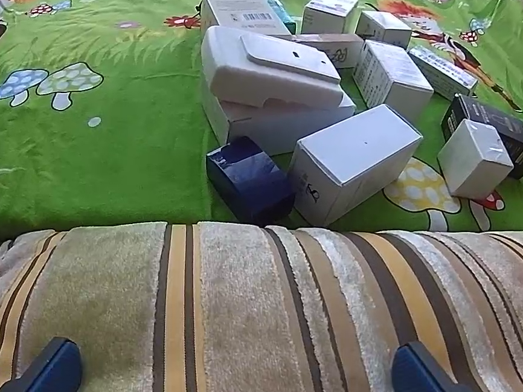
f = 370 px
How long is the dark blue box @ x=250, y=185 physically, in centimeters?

5 cm.

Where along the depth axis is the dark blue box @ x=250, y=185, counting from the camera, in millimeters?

195 mm.

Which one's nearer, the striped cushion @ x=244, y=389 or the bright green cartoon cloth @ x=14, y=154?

The striped cushion.

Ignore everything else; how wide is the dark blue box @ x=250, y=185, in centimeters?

3 cm.

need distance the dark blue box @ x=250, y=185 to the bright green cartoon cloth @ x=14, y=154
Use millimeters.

167 mm.

